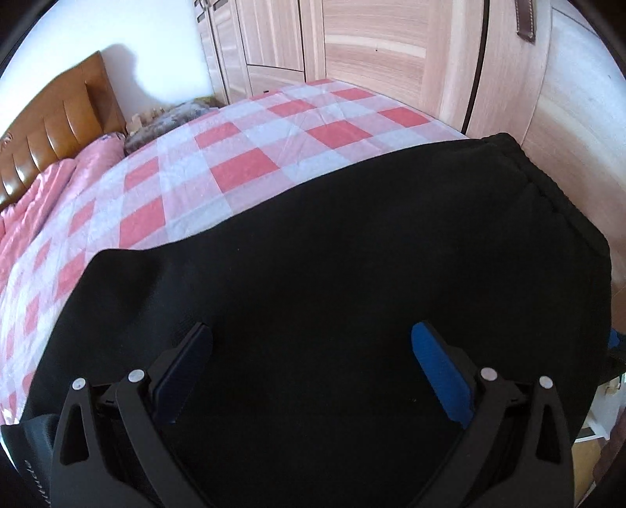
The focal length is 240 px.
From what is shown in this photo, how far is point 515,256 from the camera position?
4.12 inches

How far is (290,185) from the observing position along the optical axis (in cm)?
19.2

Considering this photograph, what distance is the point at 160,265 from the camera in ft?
0.426

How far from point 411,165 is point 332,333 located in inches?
4.72

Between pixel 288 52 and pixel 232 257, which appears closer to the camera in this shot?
pixel 232 257

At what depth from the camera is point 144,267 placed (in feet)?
0.421

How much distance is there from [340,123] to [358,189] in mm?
167

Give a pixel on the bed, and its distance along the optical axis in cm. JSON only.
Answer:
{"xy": [242, 164], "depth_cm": 21.7}

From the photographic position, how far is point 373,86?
0.336 meters

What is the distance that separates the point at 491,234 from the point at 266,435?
0.515ft

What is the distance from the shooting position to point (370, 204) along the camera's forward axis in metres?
0.135

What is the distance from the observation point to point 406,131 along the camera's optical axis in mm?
242

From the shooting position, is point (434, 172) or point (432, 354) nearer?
point (432, 354)

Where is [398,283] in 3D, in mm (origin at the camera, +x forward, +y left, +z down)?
(111, -42, 13)

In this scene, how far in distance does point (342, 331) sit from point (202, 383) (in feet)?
0.229

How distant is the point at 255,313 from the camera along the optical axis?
109 millimetres

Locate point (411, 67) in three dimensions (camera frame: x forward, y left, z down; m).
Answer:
(0.251, -0.147, -0.282)

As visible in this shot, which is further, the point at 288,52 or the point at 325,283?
the point at 288,52
